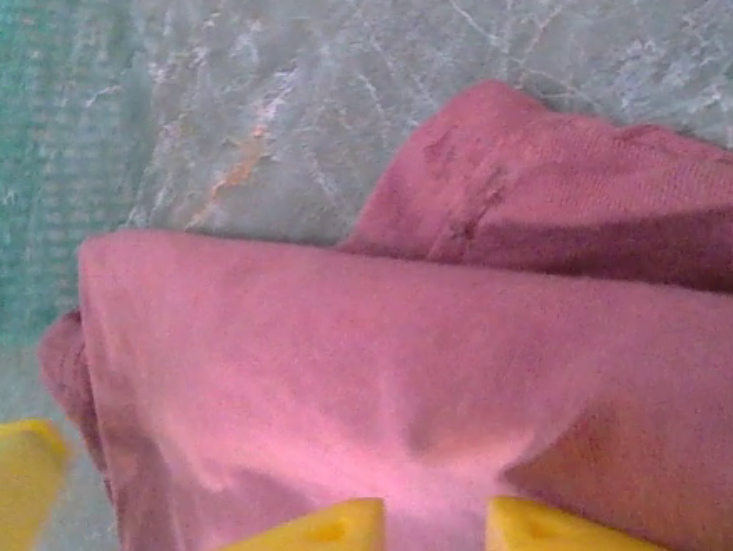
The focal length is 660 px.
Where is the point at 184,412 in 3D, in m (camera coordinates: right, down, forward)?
(-0.045, 0.034, 0.169)

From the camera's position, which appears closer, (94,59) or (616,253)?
(616,253)

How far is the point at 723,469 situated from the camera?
67 millimetres

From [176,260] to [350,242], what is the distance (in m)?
0.070

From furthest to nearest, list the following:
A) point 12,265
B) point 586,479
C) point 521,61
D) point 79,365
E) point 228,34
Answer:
point 12,265 > point 79,365 > point 228,34 > point 521,61 > point 586,479

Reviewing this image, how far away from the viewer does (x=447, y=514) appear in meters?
0.105

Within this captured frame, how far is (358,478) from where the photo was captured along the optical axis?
0.397 ft

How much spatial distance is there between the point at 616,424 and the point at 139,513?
0.553 ft

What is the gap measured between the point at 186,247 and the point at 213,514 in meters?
0.070

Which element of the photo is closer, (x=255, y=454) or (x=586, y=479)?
(x=586, y=479)

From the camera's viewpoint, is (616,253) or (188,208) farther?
(188,208)

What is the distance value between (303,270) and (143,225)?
0.361 feet

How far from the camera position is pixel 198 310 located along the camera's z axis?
164mm

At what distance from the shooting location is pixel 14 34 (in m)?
0.305

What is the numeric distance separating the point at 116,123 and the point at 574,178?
18.7cm

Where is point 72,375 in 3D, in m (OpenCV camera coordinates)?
(-0.101, 0.035, 0.236)

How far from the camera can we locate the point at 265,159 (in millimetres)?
165

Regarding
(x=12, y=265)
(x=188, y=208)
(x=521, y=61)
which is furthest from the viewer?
(x=12, y=265)

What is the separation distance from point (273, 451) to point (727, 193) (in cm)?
10.3

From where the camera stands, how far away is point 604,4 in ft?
0.308

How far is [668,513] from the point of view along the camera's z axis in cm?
7.1

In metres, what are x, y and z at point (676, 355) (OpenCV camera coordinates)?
(0.036, 0.009, 0.072)

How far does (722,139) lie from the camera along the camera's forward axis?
8.3cm
